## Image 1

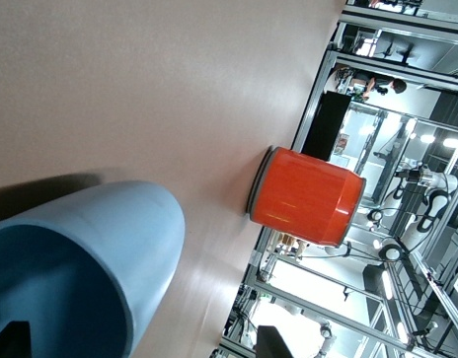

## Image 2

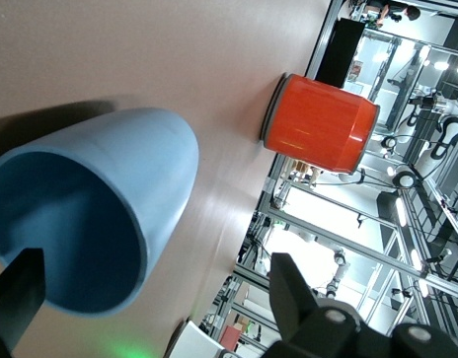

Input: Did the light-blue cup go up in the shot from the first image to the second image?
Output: yes
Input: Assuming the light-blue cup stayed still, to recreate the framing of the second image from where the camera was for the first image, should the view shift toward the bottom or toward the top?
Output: toward the bottom
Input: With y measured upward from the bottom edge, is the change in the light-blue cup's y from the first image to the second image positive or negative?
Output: positive
